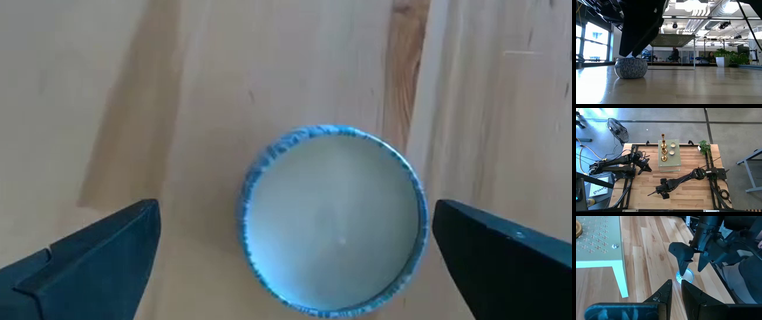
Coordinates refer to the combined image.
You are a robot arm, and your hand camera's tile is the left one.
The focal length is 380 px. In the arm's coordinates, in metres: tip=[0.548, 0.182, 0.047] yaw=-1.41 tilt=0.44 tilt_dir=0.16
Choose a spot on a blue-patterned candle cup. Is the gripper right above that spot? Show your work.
Blue-patterned candle cup: at (333, 222)
Spot straight below the gripper: (302, 210)
Error right in the picture ≈ 0.010 m
Error up in the picture ≈ -0.004 m
Picture right, in the arm's axes = (cos(yaw), sin(yaw)) = (cos(-1.41), sin(-1.41)) = (0.160, -0.987)
Picture up, in the arm's axes = (-sin(yaw), cos(yaw)) = (0.987, 0.160)
Move = error right * picture right + error up * picture up = 0.010 * (0.160, -0.987) + (-0.004) * (0.987, 0.160) = (-0.002, -0.011) m
Goal = tip + move = (0.548, 0.182) + (-0.002, -0.011) = (0.546, 0.171) m
Length of the move = sqrt((-0.002)^2 + (-0.011)^2) = 0.011 m
Lined up (within 0.02 m)? 0.011 < 0.02, so yes
